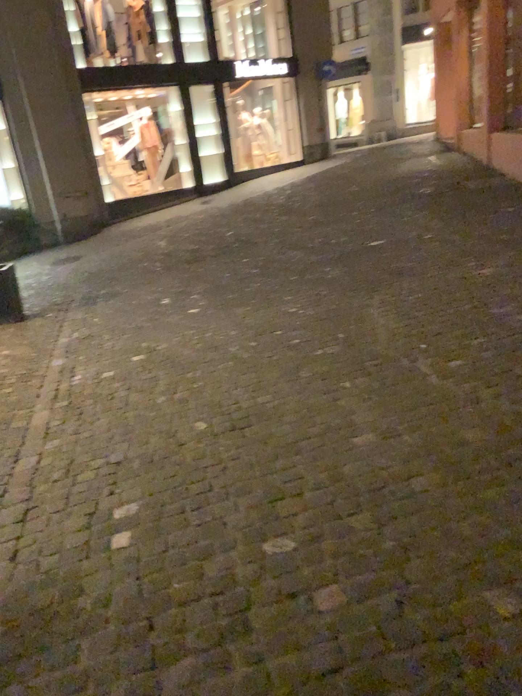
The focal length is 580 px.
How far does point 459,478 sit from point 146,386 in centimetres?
219

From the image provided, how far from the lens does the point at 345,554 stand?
191 cm

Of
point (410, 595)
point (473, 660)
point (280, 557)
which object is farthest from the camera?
point (280, 557)

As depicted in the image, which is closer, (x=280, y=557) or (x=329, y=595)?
(x=329, y=595)

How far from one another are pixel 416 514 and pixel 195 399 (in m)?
1.67

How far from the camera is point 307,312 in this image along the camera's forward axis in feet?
14.8

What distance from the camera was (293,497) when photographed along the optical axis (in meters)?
2.26

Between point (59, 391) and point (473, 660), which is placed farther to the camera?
point (59, 391)

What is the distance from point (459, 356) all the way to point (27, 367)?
3.32m

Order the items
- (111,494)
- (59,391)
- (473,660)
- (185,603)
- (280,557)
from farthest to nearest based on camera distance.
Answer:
(59,391), (111,494), (280,557), (185,603), (473,660)

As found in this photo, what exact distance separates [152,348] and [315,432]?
2.12 meters

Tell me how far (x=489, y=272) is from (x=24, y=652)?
408 centimetres

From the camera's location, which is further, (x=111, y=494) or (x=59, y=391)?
(x=59, y=391)

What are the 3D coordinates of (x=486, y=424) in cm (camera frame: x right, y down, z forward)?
(97, 36, 248)

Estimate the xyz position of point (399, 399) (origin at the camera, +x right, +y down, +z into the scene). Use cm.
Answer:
(69, 29, 286)

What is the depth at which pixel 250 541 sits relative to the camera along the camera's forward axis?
2062mm

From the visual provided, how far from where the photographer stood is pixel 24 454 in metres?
3.16

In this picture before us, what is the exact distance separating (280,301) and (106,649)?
3.53 meters

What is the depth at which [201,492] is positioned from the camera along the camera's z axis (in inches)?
95.4

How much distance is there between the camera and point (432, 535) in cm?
191

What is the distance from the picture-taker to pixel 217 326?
15.4 feet

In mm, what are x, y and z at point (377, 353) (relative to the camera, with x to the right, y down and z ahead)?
(708, 78, 3473)

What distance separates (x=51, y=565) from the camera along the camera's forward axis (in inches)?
85.4
